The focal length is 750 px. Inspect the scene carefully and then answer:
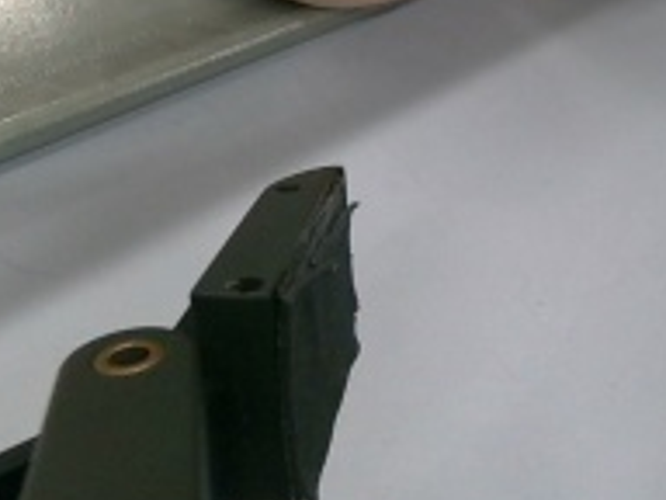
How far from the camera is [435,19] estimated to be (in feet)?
0.93

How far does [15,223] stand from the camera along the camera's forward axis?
0.707 feet

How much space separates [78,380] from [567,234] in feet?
0.59

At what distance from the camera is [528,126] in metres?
0.26

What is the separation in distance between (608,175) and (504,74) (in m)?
0.06

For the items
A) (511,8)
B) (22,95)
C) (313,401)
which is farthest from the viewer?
(511,8)

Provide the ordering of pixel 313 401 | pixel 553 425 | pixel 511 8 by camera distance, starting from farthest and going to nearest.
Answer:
pixel 511 8 → pixel 553 425 → pixel 313 401

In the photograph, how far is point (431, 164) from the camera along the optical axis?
24.1 centimetres

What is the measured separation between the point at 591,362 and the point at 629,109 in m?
0.11

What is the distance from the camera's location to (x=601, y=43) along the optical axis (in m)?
0.29

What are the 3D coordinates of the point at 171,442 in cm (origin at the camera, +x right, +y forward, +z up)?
(-1.3, 6.9, -1.7)

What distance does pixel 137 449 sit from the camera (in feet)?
0.22

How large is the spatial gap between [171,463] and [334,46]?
221 millimetres

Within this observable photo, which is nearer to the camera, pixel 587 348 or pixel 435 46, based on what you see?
pixel 587 348

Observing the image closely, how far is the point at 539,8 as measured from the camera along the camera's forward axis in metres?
0.29

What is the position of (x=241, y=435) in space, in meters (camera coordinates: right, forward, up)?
(-0.009, 0.086, -0.020)

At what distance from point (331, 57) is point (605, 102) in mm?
102

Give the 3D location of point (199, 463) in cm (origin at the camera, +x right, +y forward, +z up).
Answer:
(-1.1, 6.6, -1.8)

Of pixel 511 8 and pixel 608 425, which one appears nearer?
pixel 608 425

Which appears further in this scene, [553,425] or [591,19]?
[591,19]

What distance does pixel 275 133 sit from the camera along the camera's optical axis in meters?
0.24

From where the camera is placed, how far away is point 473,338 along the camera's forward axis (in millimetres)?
207

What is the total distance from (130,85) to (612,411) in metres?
0.17
